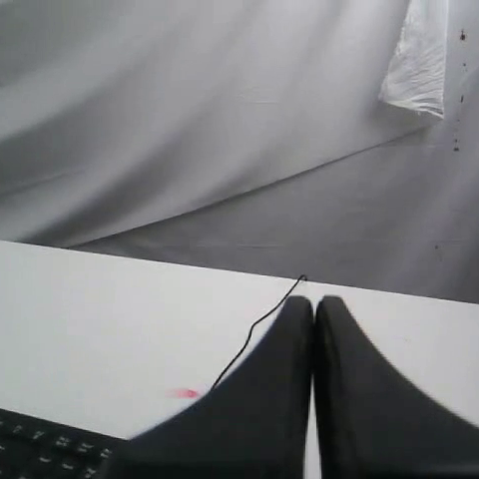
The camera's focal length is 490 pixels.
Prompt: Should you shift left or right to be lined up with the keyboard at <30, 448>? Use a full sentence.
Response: To grasp the keyboard at <30, 448>, the jaws have to slide left.

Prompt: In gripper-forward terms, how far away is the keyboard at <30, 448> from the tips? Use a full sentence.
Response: Along the gripper's pointing direction, the keyboard at <30, 448> lies ahead of the fingertips by 0.19m.

